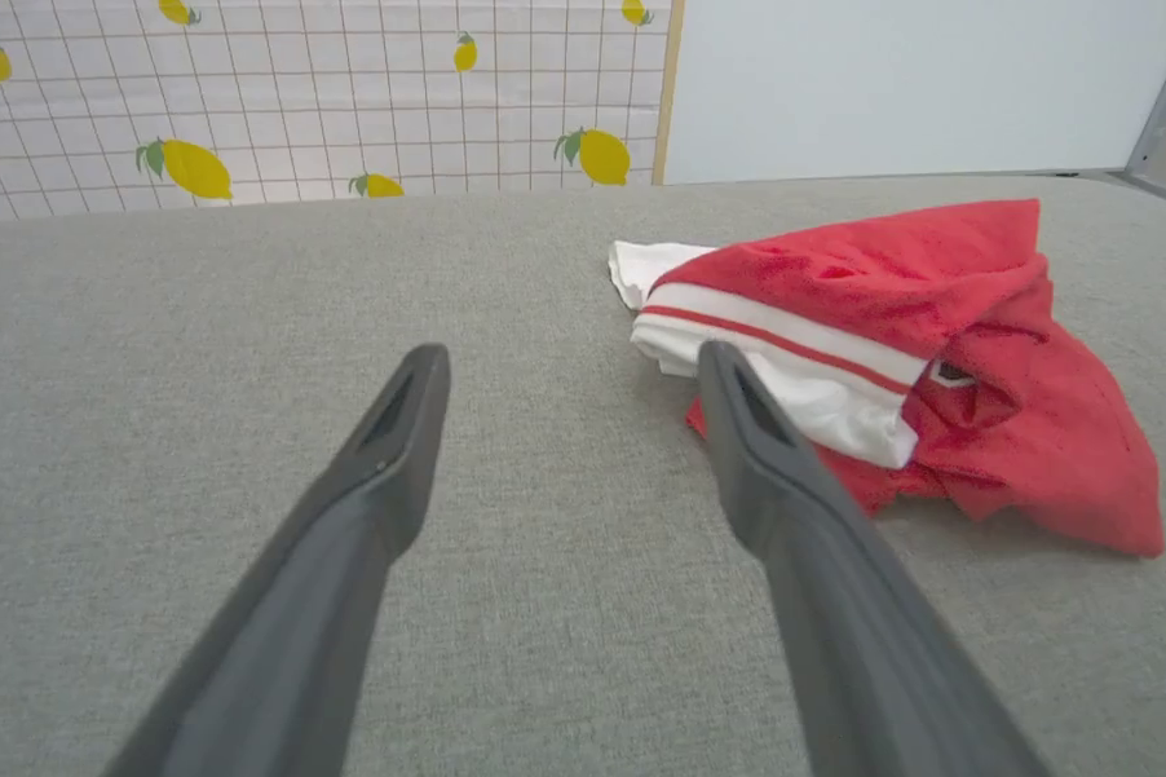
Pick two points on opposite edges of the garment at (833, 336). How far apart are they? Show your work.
True span ≈ 18.4 cm
Edge pixels: (641, 306), (1115, 382)
Span in the image = sqrt((1115 - 641)^2 + (382 - 306)^2) = 480 px
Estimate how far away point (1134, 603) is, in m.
0.196
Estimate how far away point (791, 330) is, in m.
0.206
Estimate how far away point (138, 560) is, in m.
0.192
